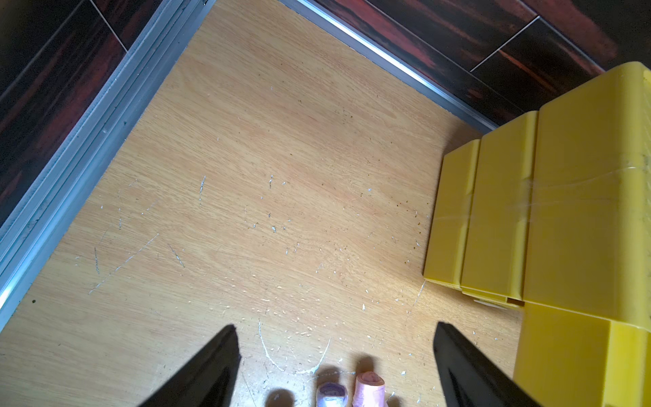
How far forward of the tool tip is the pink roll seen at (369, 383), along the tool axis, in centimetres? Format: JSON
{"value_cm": 10.0}
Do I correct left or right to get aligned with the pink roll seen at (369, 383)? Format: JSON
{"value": "right"}
